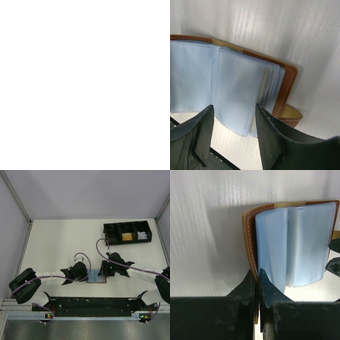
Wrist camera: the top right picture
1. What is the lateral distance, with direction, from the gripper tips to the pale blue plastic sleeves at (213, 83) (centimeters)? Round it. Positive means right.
-3
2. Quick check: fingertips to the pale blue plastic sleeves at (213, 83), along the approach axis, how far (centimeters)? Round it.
4
